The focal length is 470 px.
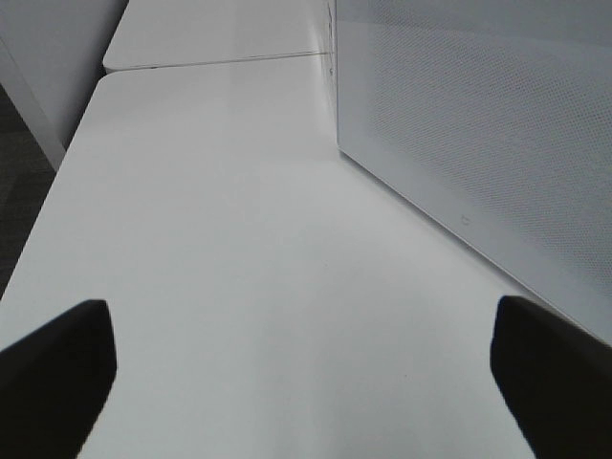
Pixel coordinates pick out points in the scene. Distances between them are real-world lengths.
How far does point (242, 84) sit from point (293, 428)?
0.467 metres

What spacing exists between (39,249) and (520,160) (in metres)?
0.461

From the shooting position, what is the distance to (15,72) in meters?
0.536

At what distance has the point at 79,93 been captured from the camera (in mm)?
683

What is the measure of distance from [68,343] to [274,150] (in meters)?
0.475

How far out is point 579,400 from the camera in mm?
89

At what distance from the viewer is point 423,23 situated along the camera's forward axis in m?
0.345

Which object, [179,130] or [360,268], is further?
[179,130]

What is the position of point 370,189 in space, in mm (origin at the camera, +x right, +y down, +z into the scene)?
(71, -20, 504)

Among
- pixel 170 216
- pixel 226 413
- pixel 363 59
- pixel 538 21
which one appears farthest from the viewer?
pixel 170 216

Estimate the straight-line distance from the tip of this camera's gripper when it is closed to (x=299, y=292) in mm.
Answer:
309

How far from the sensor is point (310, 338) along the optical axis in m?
0.396

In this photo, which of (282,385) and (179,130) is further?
(179,130)

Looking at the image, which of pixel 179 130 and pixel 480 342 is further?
pixel 179 130

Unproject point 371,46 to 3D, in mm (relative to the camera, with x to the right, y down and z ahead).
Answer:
(57, -139, 405)

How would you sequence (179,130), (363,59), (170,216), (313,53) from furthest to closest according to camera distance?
(313,53) > (179,130) > (170,216) > (363,59)

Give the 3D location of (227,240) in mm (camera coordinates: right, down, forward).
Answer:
(-78, 32, 476)

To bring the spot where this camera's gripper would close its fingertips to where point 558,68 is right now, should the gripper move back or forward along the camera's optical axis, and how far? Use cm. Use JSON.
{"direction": "forward", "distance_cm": 15.5}

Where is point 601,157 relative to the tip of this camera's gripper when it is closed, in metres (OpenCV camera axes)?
(0.176, -0.062, 0.161)

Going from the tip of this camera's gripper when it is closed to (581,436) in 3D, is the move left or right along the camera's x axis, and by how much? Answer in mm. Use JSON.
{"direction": "right", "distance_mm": 52}

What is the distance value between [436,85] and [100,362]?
0.320m

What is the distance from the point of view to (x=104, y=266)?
1.539 ft

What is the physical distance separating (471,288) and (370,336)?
100 millimetres

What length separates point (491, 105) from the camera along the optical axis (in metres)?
0.330

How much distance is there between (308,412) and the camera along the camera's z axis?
13.98 inches

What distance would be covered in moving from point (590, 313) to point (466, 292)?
9.3cm

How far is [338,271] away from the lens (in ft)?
1.437
